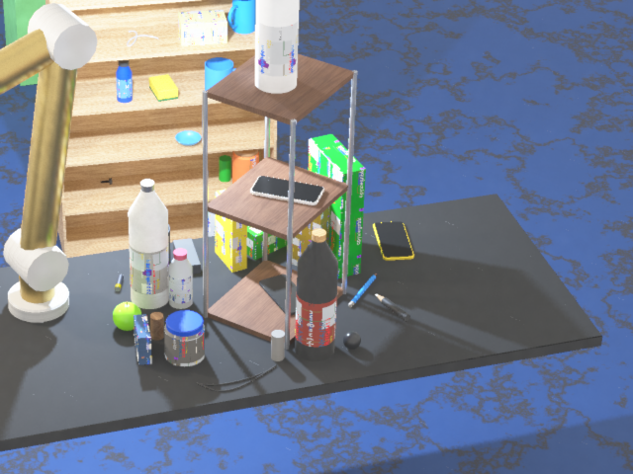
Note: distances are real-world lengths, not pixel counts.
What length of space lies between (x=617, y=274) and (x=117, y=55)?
1616 millimetres

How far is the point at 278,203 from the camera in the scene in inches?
158.53

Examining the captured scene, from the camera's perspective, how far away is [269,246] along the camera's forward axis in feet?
14.374

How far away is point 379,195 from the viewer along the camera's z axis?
19.101 feet

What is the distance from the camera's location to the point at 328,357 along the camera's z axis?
4.060 metres

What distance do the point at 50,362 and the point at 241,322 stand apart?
436 mm

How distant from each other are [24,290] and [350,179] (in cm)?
77.1

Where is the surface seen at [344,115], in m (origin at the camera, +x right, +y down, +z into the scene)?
(0.095, -0.412, 6.237)

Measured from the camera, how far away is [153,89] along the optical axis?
207.85 inches

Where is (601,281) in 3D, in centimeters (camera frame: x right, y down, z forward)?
(84.3, 13.3, 546.0)

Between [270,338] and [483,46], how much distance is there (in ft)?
9.278

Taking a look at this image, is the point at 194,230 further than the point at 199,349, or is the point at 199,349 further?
the point at 194,230

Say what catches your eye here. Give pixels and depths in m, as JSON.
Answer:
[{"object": "ball", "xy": [351, 340], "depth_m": 4.064}, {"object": "cylinder", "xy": [156, 326], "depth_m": 4.073}]

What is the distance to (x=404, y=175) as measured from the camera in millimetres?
5926

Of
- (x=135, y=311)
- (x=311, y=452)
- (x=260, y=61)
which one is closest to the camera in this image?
(x=260, y=61)

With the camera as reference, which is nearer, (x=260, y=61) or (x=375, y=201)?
(x=260, y=61)

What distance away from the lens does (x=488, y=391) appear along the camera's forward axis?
5.008m

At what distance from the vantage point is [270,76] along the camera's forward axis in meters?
3.835
